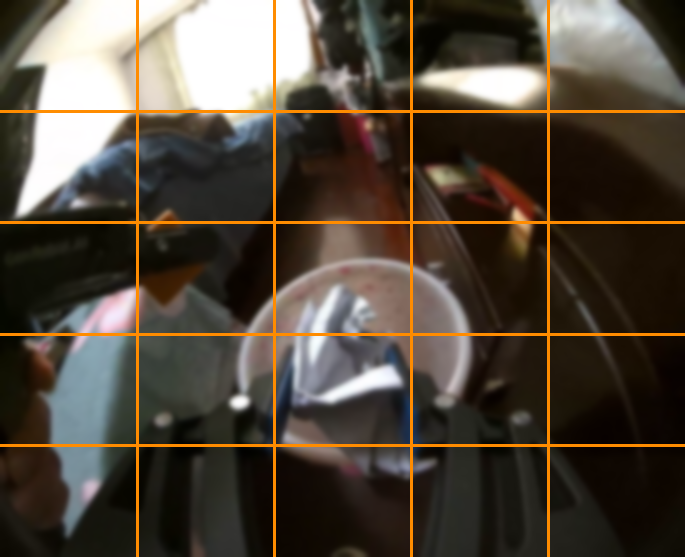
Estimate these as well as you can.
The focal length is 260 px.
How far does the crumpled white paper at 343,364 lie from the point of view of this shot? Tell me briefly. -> Looking through the camera, the crumpled white paper at 343,364 is about 120 mm away.
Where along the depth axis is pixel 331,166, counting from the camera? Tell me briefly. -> In this image, the depth of pixel 331,166 is roughly 2059 mm.
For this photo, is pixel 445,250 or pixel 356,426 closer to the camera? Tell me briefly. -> In the comparison between pixel 445,250 and pixel 356,426, the closer to the camera is pixel 356,426.
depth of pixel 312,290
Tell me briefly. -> The range from the camera to pixel 312,290 is 316 mm.
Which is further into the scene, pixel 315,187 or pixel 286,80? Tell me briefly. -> Of pixel 315,187 and pixel 286,80, the more remote from the camera is pixel 286,80.
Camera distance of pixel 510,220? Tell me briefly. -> In camera coordinates, pixel 510,220 has a depth of 412 mm.
